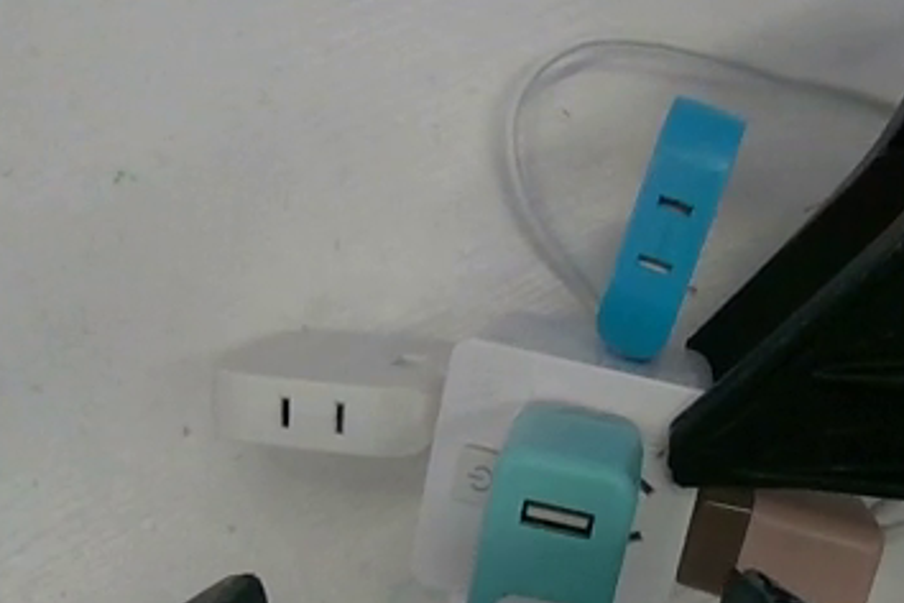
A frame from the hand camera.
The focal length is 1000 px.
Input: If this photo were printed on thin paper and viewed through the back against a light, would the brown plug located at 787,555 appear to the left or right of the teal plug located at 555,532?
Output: left
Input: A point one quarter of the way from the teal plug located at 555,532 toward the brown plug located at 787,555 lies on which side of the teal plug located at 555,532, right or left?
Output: right
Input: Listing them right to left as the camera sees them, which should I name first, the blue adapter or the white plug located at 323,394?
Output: the blue adapter
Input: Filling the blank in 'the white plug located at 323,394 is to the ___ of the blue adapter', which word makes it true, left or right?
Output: left
